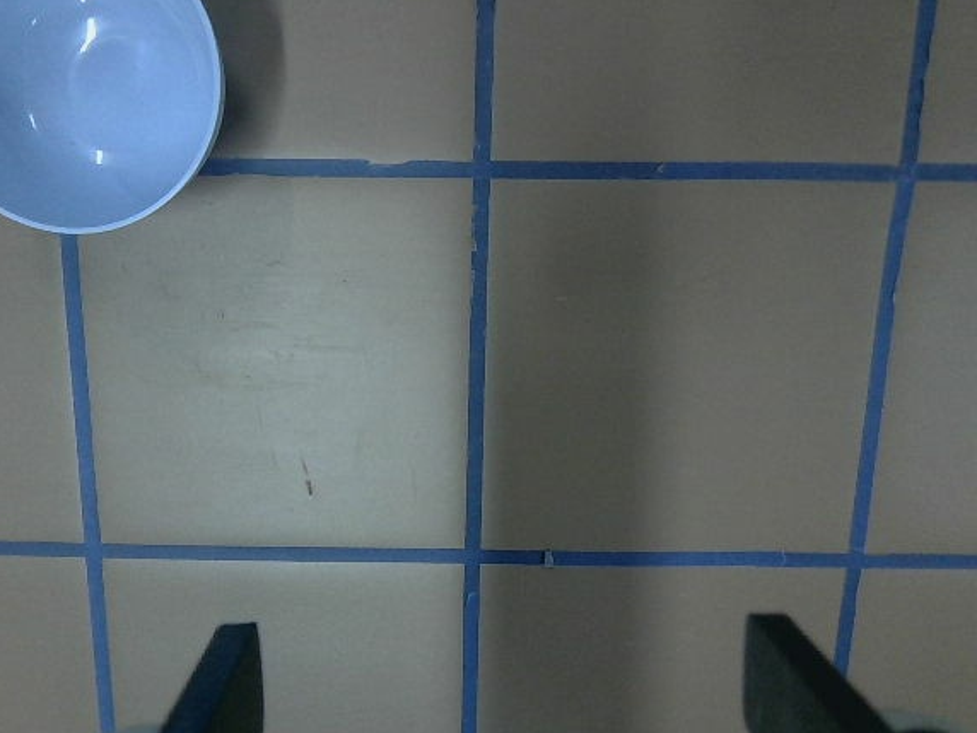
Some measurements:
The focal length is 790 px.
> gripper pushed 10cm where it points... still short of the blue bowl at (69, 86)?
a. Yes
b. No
a.
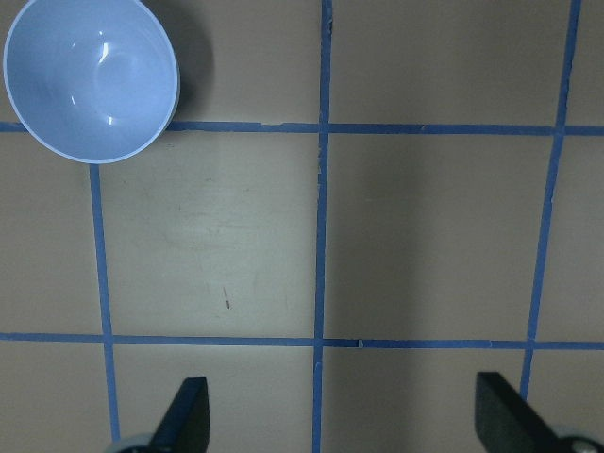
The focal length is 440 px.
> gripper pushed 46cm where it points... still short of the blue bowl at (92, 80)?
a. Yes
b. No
b.
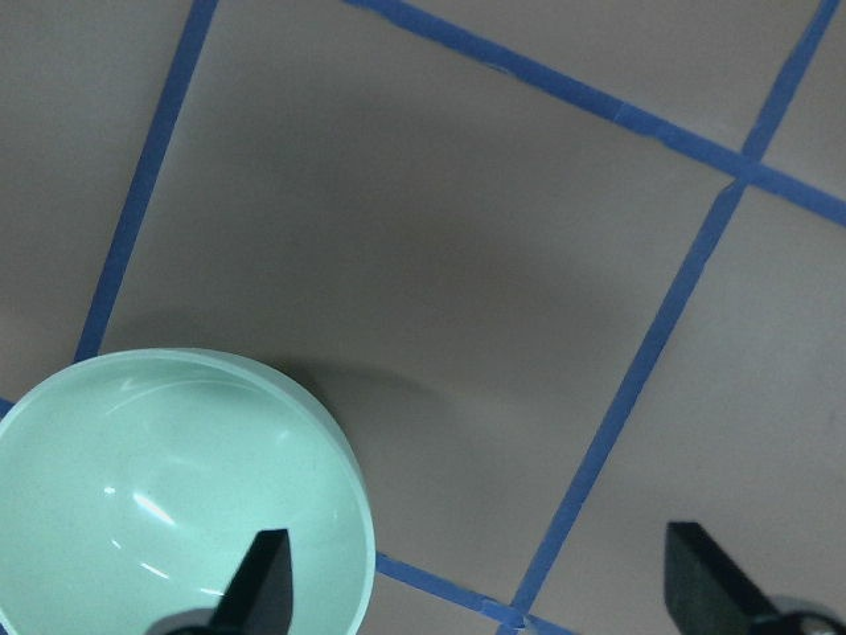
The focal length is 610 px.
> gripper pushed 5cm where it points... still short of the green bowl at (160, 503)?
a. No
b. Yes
b.
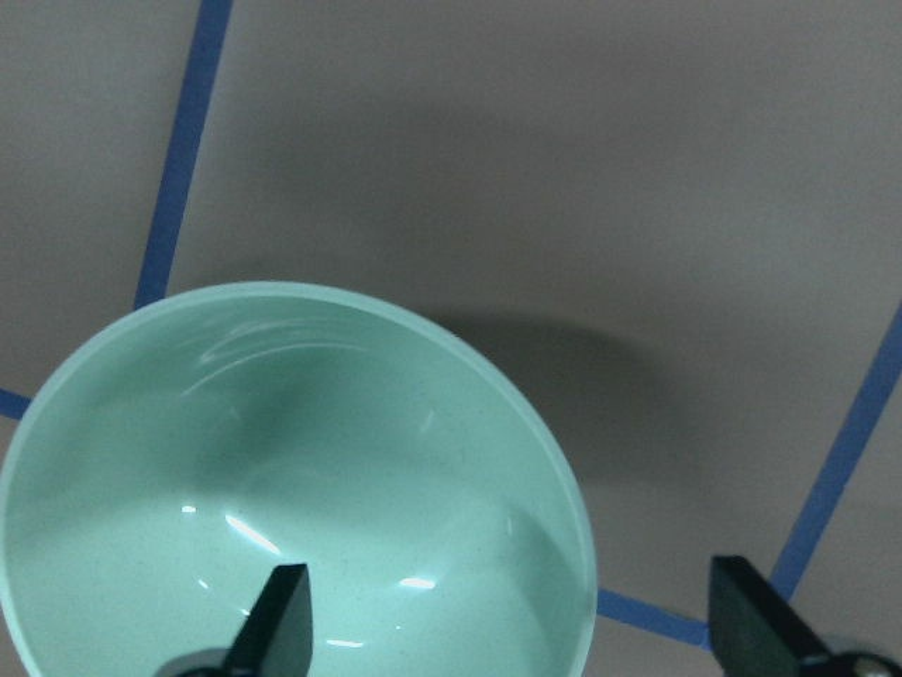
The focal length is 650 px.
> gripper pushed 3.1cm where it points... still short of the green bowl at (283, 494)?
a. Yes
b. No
a.
